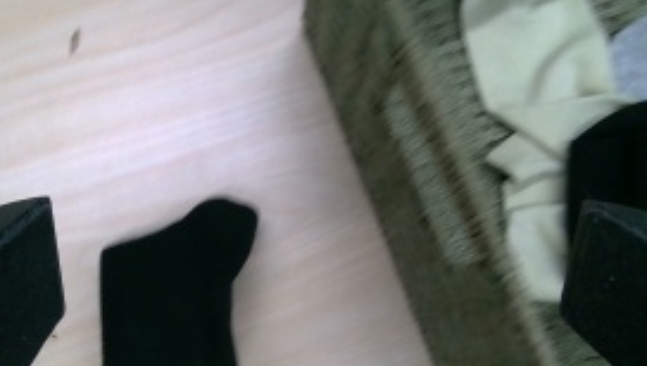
**Which of point (x=384, y=177) and point (x=291, y=58) is the camera farther from?**
Point (x=291, y=58).

**Check whether the distance from the camera to point (x=262, y=53) is below 64 centimetres.**
Yes.

**Is point (x=82, y=231) less than 50 centimetres out from the lens?**
Yes.

**what is distance of point (x=117, y=257) to the camera
Round it.**
27 centimetres.

**How far would I have to move to get from point (x=384, y=177) to point (x=284, y=298) in a straight line? Round it.**
9 centimetres.

**Estimate the real-world distance between point (x=82, y=231) and point (x=291, y=58). Round it.**
16 centimetres.

